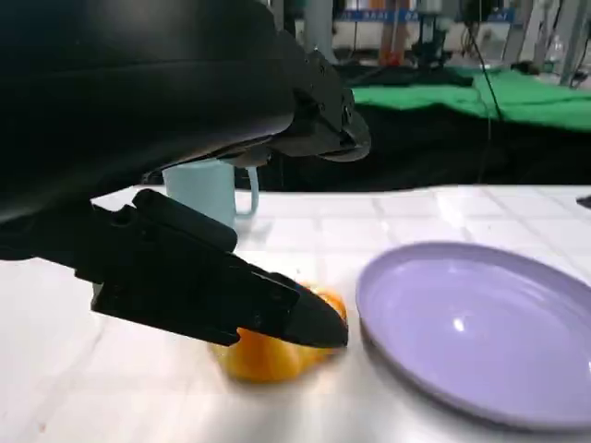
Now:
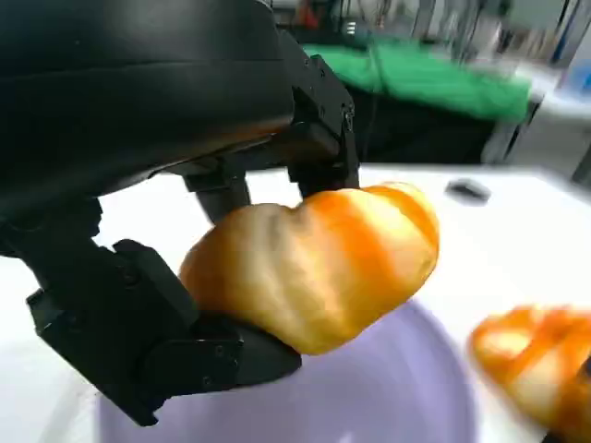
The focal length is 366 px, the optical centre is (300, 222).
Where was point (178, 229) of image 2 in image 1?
[352, 229]
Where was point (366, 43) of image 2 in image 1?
[472, 74]
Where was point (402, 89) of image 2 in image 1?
[516, 112]
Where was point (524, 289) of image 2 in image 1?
out of view
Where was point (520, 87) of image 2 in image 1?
out of view
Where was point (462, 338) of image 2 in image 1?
out of view
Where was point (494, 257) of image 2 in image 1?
out of view
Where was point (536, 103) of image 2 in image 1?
out of view
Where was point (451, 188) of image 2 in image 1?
[583, 198]
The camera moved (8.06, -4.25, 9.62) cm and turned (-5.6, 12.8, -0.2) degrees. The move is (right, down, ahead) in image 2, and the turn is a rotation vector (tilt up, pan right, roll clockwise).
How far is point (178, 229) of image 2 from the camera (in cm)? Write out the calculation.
Same point in image 1: (352, 229)
Lens distortion: small
Without the rotation = (352, 229) rotated by (5.6, -12.8, 0.2) degrees = (270, 193)
Parallax in x = 270 - 178 = 92 px
Pixels from centre = 270 - 300 = -30 px
Depth = (focal length × move right - pixels from centre × move ahead) / parallax = (366 × 8.06 - (-30) × 9.62) / 92 = (2949.96 - (-288.6)) / 92 = 3238.56 / 92 = 35.2 cm
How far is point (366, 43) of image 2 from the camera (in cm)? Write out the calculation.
Same point in image 1: (472, 74)
Lens distortion: small
Without the rotation = (472, 74) rotated by (5.6, -12.8, 0.2) degrees = (386, 44)
Parallax in x = 386 - 366 = 20 px
Pixels from centre = 386 - 300 = 86 px
Depth = (focal length × move right - pixels from centre × move ahead) / parallax = (366 × 8.06 - 86 × 9.62) / 20 = (2949.96 - 827.32) / 20 = 2122.64 / 20 = 106.1 cm
